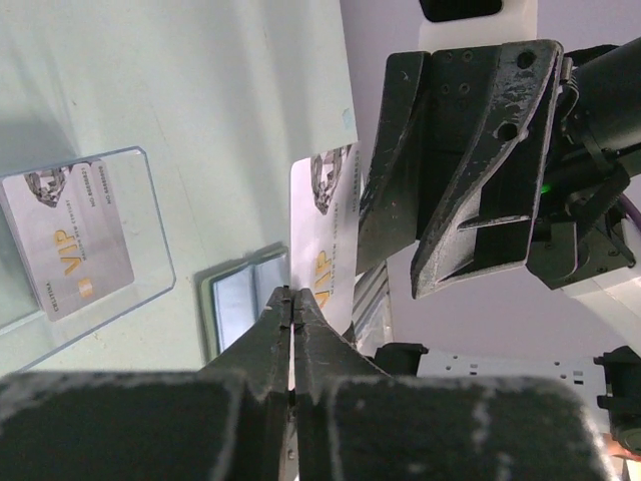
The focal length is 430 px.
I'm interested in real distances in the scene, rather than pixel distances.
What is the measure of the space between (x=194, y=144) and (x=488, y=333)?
0.690m

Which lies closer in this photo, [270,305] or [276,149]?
[270,305]

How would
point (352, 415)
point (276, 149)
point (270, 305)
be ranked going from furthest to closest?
point (276, 149), point (270, 305), point (352, 415)

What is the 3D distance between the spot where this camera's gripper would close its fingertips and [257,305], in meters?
0.329

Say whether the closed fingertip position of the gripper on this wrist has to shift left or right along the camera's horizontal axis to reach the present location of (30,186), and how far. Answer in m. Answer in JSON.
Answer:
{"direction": "left", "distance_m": 0.152}

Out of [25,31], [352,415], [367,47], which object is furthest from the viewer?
[367,47]

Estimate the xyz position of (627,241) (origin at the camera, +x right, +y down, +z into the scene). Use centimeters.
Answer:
(21.8, 0.0, 31.6)

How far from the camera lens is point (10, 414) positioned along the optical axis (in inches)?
1.21

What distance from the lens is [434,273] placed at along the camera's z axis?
0.174 meters

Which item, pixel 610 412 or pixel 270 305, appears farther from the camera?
pixel 610 412

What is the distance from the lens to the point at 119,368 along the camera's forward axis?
1.037 feet

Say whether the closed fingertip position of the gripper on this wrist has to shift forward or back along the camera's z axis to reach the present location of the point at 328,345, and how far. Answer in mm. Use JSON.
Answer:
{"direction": "back", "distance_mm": 56}

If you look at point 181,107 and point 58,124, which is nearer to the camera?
point 58,124

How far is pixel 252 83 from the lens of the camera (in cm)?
47.0

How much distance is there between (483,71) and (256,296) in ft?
1.081

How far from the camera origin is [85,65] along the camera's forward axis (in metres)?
0.289

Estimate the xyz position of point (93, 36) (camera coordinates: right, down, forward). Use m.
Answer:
(-0.160, -0.144, 0.294)

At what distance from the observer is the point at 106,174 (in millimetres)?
274

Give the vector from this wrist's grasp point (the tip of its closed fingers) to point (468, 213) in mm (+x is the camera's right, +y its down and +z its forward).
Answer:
(72, -31, 39)

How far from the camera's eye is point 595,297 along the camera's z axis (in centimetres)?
33.1

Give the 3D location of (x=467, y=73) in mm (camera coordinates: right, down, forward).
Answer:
(70, -80, 211)

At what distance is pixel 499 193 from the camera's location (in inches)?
8.17

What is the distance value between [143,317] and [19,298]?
99 millimetres

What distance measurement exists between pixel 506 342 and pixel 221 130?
68.5 cm

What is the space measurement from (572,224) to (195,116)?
0.313 m

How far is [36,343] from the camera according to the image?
259 millimetres

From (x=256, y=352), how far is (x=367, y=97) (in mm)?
726
